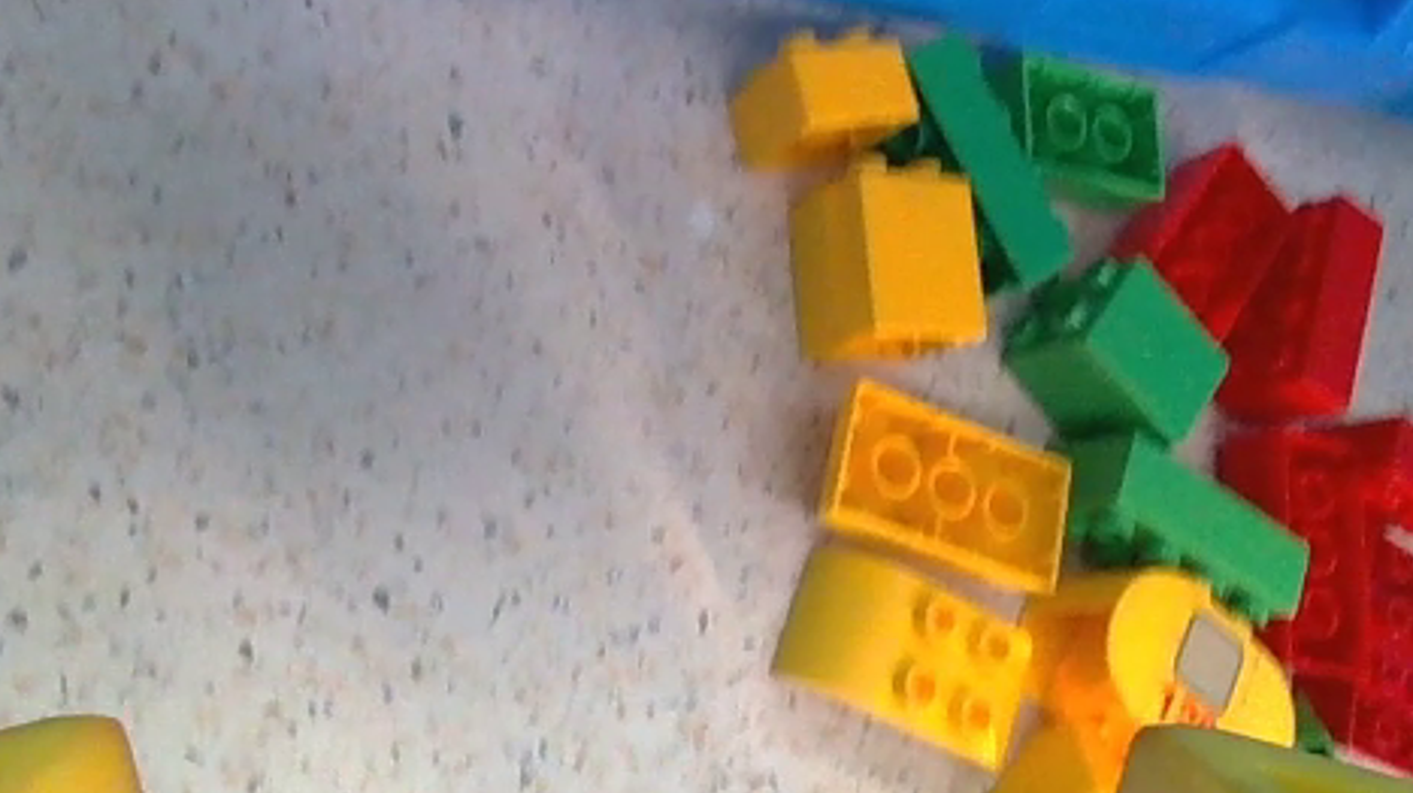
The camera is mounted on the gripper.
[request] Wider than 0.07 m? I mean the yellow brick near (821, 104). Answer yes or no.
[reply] No
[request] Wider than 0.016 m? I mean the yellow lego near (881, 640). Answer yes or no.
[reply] Yes
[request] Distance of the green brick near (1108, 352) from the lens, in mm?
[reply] Approx. 287 mm
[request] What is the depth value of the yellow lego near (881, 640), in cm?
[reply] Approx. 26 cm
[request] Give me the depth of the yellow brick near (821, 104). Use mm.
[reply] Approx. 269 mm
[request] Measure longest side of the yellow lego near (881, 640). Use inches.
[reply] Approx. 2 in
